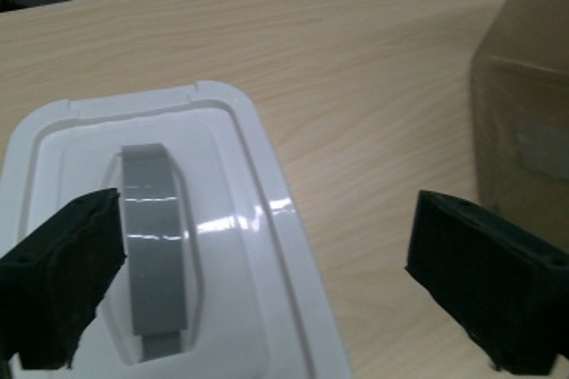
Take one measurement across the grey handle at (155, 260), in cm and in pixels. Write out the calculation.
Actual span ~ 10.8 cm
Edge pixels: (146, 146), (164, 355)
Span in pixels = sqrt((164 - 146)**2 + (355 - 146)**2) = 210 px
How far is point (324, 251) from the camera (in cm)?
20.1
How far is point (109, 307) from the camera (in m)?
0.18
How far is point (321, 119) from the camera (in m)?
0.26
